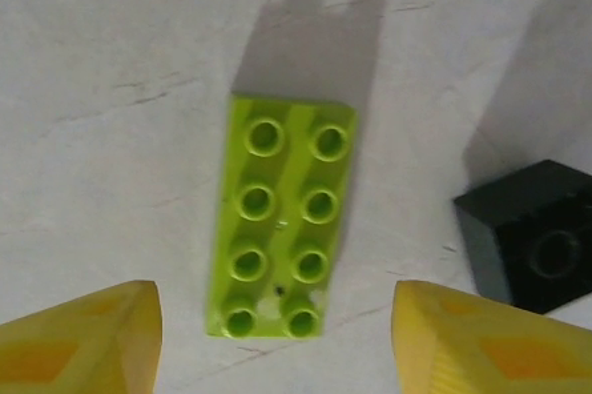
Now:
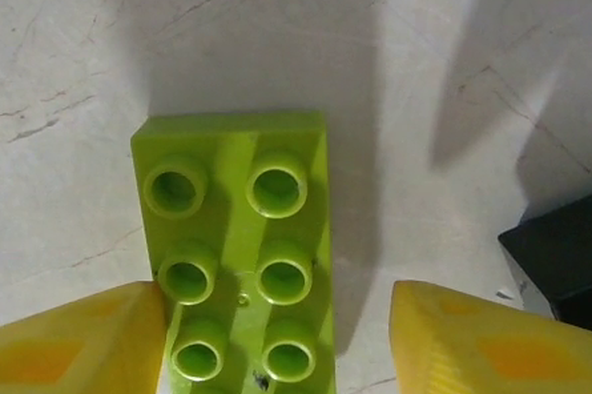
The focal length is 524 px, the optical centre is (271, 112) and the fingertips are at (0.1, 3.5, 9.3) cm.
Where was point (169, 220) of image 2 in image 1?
[257, 157]
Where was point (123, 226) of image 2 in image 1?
[197, 178]
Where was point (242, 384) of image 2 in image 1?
[261, 294]
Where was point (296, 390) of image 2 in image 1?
[306, 295]
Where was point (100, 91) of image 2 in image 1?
[202, 75]
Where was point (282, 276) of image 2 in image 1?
[318, 204]
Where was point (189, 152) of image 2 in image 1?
[271, 115]
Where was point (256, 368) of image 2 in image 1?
[277, 279]
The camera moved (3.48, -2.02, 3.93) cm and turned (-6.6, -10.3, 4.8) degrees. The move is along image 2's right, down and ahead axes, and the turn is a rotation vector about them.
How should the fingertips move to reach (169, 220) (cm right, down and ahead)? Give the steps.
Same point in image 1: (257, 157)
Lens distortion: small
Without the rotation = (257, 157) rotated by (6.6, 10.3, -4.8) degrees = (353, 94)
Shift in x = 353 - 169 = 184 px
Pixels from centre = 353 - 271 = 82 px
Depth = (focal length × move right - pixels from centre × move ahead) / shift = (524 × 3.48 - 82 × 3.93) / 184 = (1823.52 - 322.26) / 184 = 1501.26 / 184 = 8.2 cm
Right of the camera = (x - centre x) × depth / focal length = (169 - 271) × 8.2 / 524 = -1.6 cm
Down from the camera = (y - centre y) × depth / focal length = (220 - 112) × 8.2 / 524 = 1.7 cm
From the fingertips = (right, down, depth) - fingertips = (-1.6, 1.7, 8.2) - (0.1, 3.5, 9.3) = (-1.7, -1.8, -1.1) cm
Between the fingers? no
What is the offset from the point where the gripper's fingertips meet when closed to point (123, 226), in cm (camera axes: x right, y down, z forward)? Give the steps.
Same point in image 1: (197, 178)
Lens distortion: small
Without the rotation = (197, 178) rotated by (6.6, 10.3, -4.8) degrees = (295, 119)
Shift in x = 295 - 123 = 172 px
Pixels from centre = 295 - 271 = 24 px
Depth = (focal length × move right - pixels from centre × move ahead) / shift = (524 × 3.48 - 24 × 3.93) / 172 = (1823.52 - 94.32) / 172 = 1729.2 / 172 = 10.1 cm
Right of the camera = (x - centre x) × depth / focal length = (123 - 271) × 10.1 / 524 = -2.9 cm
Down from the camera = (y - centre y) × depth / focal length = (226 - 112) × 10.1 / 524 = 2.2 cm
From the fingertips = (right, down, depth) - fingertips = (-2.9, 2.2, 10.1) - (0.1, 3.5, 9.3) = (-3.0, -1.3, 0.8) cm
Between the fingers? maybe
